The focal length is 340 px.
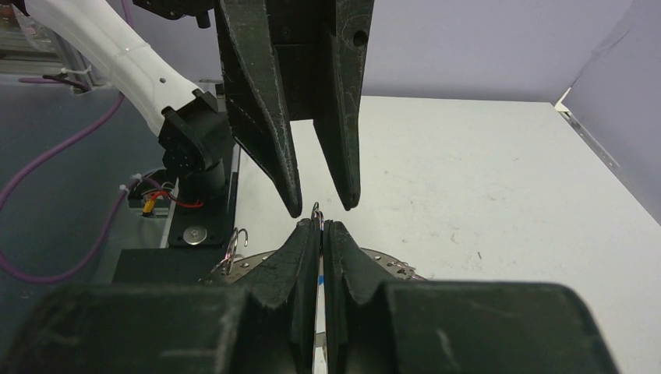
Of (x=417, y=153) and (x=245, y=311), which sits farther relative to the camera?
(x=417, y=153)

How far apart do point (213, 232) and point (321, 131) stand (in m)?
0.308

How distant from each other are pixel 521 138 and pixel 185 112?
63.7 centimetres

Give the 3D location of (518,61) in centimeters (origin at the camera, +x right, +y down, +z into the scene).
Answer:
(41.1, -27.0, 72.3)

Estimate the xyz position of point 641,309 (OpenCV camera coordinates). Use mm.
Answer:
(428, 168, 456)

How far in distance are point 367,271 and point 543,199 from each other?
23.83 inches

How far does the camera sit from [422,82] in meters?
0.742

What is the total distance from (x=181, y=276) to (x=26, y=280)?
169 mm

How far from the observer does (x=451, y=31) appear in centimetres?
65.8

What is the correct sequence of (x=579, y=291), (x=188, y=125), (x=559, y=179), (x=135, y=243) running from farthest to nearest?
(x=559, y=179) → (x=579, y=291) → (x=135, y=243) → (x=188, y=125)

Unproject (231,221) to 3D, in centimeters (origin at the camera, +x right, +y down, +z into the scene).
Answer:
(-13.3, 4.9, 46.8)

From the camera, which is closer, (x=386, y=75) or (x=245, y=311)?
(x=245, y=311)

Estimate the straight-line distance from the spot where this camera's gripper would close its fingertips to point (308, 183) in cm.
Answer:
38.8

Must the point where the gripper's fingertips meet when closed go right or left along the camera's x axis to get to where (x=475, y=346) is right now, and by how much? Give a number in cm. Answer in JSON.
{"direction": "right", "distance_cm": 1.7}

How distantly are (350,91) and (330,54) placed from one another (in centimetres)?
2.1

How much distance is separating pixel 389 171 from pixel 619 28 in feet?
1.876

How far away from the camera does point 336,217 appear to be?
49.9 cm

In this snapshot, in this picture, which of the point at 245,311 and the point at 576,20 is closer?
the point at 245,311

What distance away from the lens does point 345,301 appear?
72 mm

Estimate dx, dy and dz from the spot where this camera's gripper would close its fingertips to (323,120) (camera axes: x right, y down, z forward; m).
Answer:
(0.001, -0.055, 0.037)

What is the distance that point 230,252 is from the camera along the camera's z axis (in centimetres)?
43.7

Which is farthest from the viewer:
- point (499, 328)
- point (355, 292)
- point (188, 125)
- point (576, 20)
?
point (576, 20)

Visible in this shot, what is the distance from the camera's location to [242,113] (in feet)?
0.600

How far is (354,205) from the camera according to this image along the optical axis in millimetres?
165

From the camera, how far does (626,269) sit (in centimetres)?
49.9

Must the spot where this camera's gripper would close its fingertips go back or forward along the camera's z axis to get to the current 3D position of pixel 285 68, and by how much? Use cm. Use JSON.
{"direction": "forward", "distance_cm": 3.6}

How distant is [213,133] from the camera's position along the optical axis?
0.391 metres
